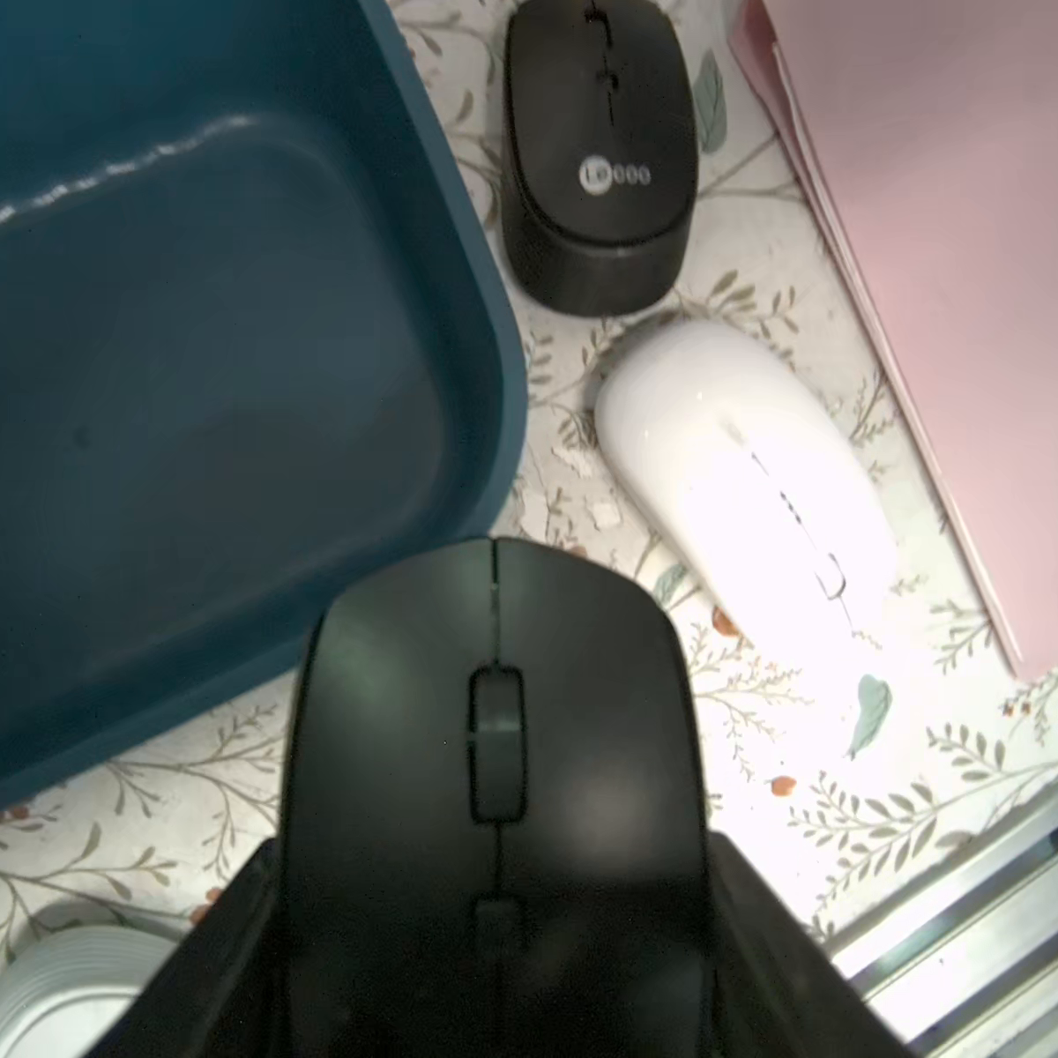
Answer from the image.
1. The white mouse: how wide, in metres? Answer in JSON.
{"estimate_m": 0.056}
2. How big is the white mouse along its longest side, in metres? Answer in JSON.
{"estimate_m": 0.107}
